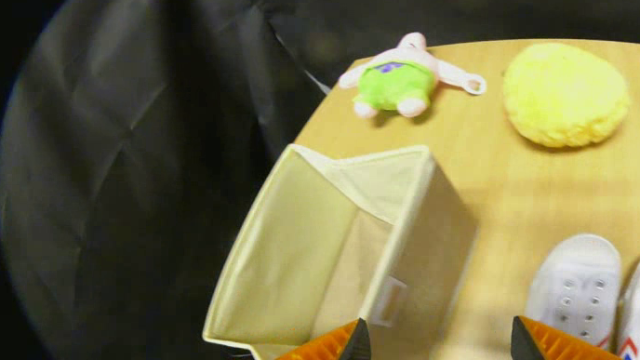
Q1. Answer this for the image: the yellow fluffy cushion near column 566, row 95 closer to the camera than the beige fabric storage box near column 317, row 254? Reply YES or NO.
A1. YES

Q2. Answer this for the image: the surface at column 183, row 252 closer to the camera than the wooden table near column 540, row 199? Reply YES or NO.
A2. NO

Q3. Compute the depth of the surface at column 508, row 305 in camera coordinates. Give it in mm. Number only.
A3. 256

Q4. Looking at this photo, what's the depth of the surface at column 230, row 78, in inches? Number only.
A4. 38.7

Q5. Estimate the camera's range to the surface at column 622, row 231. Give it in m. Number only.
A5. 0.202

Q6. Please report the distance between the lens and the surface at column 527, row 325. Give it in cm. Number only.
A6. 9.7

